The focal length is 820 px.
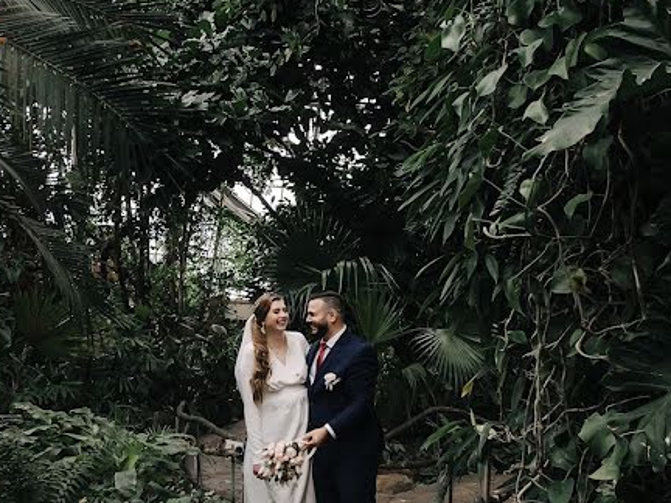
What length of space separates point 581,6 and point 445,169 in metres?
0.80

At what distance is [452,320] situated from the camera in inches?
122

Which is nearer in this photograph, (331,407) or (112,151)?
(112,151)

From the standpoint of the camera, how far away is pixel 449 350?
5.00 meters

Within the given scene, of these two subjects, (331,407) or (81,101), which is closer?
(81,101)

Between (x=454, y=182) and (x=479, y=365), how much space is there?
232 cm

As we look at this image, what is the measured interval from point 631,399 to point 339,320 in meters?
2.27

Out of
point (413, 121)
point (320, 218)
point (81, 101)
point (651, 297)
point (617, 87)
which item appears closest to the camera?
point (617, 87)

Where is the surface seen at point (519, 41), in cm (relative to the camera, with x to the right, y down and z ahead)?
(51, -58, 228)

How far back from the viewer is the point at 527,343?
235 centimetres

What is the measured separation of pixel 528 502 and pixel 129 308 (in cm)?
708

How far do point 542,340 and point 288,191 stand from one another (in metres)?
5.71

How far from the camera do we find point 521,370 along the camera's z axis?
2447 millimetres

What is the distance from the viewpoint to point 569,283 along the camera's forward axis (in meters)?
2.12

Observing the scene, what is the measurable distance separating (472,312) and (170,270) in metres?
7.44

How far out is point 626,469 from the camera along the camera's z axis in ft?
6.49

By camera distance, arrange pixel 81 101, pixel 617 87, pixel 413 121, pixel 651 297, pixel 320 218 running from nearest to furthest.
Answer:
pixel 617 87 → pixel 651 297 → pixel 81 101 → pixel 413 121 → pixel 320 218

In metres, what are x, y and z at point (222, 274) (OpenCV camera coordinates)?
(-1.58, 0.31, 11.29)

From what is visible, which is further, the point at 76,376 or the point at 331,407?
the point at 76,376

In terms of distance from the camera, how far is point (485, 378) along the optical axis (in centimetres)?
304

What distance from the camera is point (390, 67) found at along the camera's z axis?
23.7 ft

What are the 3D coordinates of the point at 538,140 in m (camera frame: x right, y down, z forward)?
(0.55, -0.30, 2.26)

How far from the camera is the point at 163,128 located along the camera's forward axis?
337 centimetres
